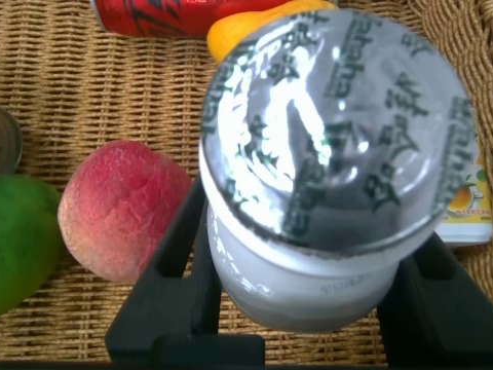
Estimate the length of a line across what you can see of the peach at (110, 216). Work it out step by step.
Actual size ~ 6.0 cm
Edges: (82, 265), (151, 149)
Apparent size = sqrt((151 - 82)**2 + (265 - 149)**2) = 135 px
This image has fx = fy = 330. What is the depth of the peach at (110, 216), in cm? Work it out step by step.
Depth = focal length * actual size / apparent size = 330 * 6.0 / 135 = 14.7 cm
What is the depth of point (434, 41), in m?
0.234
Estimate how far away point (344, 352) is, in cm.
19.6
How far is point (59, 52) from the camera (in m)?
0.235
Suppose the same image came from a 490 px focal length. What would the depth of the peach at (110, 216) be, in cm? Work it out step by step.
Depth = focal length * actual size / apparent size = 490 * 6.0 / 135 = 21.8 cm
